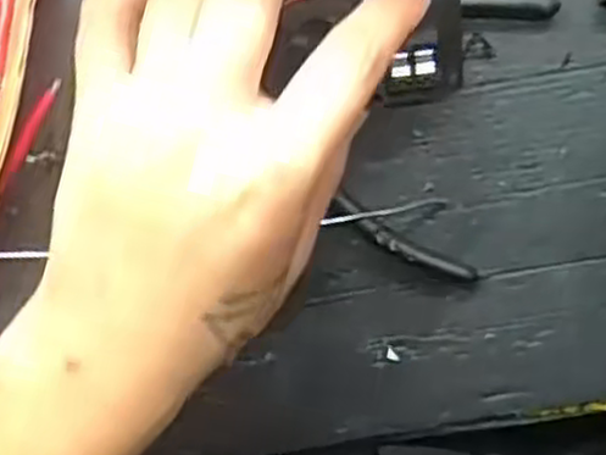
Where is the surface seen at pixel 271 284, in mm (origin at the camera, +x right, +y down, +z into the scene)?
(-10, 18, 287)

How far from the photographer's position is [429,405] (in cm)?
40.1

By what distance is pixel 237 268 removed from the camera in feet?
0.904

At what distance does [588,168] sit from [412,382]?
12.2 cm

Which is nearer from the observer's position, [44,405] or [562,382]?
[44,405]

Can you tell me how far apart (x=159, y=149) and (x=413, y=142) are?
0.484ft

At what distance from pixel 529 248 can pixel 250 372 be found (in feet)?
0.441

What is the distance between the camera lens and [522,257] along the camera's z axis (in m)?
0.386

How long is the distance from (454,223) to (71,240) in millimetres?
170

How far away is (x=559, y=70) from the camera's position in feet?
1.233

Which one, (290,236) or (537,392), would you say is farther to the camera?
(537,392)

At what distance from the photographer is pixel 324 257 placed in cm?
39.2

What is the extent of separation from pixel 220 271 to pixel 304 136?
0.048m

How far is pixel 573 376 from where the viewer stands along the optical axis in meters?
0.391

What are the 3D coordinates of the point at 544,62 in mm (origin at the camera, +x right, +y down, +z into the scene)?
(103, -70, 376)

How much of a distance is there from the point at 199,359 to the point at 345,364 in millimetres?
124

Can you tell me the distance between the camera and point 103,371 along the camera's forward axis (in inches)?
11.00

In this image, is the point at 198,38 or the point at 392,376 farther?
the point at 392,376

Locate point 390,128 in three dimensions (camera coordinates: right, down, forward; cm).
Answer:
(3.8, -4.2, 38.5)

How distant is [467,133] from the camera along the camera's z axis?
0.383m

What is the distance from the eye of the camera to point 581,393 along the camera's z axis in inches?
15.43
